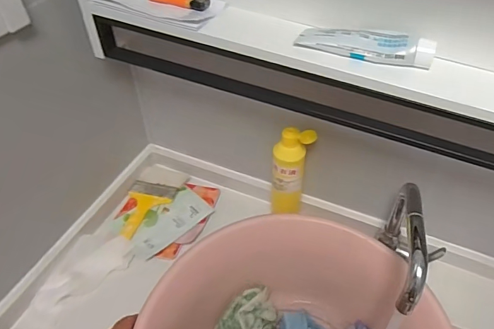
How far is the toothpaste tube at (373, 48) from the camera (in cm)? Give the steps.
Edges: (296, 38), (435, 53)
Physical size ~ 16.8 cm
Size in the image = sqrt((435 - 296)**2 + (53 - 38)**2) = 140 px
Focal length ~ 420 px
Depth = focal length * physical size / size in the image = 420 * 16.8 / 140 = 50.4 cm
